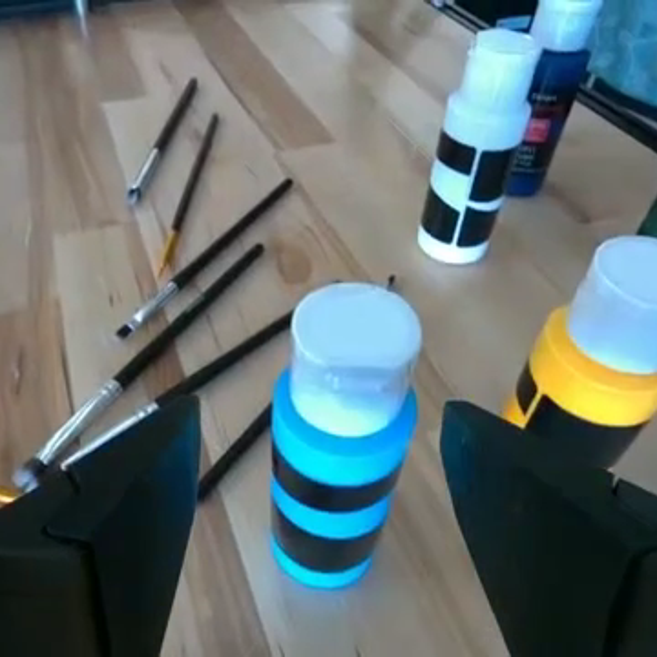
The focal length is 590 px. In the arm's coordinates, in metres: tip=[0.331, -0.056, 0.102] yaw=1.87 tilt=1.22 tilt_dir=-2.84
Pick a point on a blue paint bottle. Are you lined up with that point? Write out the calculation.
Blue paint bottle: pixel (345, 438)
Where the gripper would land if it went straight down: (320, 646)
Error right in the image ≈ 0.005 m
Error up in the image ≈ 0.012 m
Image right, in the arm's axes = (cos(yaw), sin(yaw)) = (cos(1.87), sin(1.87)) = (-0.295, 0.956)
Image up, in the arm's axes = (-sin(yaw), cos(yaw)) = (-0.956, -0.295)
Move = error right · image right + error up · image up = 0.005 · (-0.295, 0.956) + 0.012 · (-0.956, -0.295) = (-0.013, 0.001) m
Goal = tip + move = (0.331, -0.056) + (-0.013, 0.001) = (0.318, -0.055) m
Length of the move = √((-0.013)² + 0.001²) = 0.013 m
Lined up (within 0.02 m)? 0.013 < 0.02, so yes
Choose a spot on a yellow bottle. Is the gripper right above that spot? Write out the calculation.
Yellow bottle: pixel (615, 356)
Where the gripper would land if it went straight down: (320, 646)
Error right in the image ≈ 0.070 m
Error up in the image ≈ 0.030 m
Image right, in the arm's axes = (cos(yaw), sin(yaw)) = (cos(1.87), sin(1.87)) = (-0.295, 0.956)
Image up, in the arm's axes = (-sin(yaw), cos(yaw)) = (-0.956, -0.295)
Move = error right · image right + error up · image up = 0.070 · (-0.295, 0.956) + 0.030 · (-0.956, -0.295) = (-0.049, 0.058) m
Goal = tip + move = (0.331, -0.056) + (-0.049, 0.058) = (0.282, 0.002) m
Length of the move = √((-0.049)² + 0.058²) = 0.076 m
Lined up (within 0.02 m)? 0.076 ≥ 0.02, so no
